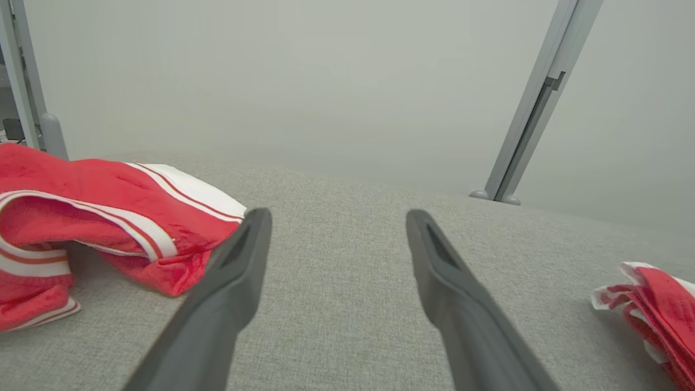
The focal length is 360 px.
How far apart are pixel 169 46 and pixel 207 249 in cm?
57.3

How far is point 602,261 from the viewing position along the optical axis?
0.36 metres

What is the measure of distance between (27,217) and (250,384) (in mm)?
161

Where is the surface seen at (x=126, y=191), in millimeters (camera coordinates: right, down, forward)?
(-161, -2, 256)

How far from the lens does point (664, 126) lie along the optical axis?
0.65 meters

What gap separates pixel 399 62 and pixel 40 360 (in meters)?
0.63

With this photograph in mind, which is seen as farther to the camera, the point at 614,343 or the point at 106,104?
the point at 106,104

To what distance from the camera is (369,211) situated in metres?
0.38

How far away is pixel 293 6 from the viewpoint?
0.62 metres

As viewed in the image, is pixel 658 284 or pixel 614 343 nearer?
pixel 658 284

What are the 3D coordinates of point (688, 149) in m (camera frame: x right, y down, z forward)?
(0.671, -0.090, 0.666)

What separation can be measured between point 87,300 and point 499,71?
676 millimetres

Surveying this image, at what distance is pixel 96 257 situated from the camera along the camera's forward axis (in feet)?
0.89

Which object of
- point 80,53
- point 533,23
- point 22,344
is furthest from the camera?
point 80,53

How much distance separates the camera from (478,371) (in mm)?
61

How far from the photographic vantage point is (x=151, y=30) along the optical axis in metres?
0.67

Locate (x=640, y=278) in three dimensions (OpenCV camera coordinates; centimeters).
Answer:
(20.3, 5.7, 23.7)

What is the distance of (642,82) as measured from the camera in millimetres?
619

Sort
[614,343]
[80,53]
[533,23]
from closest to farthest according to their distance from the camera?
[614,343], [533,23], [80,53]

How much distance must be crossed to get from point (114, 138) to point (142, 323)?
722mm

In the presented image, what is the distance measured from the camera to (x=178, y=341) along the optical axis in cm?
6.3

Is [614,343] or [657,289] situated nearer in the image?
[657,289]

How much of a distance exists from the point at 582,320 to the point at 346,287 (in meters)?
0.19
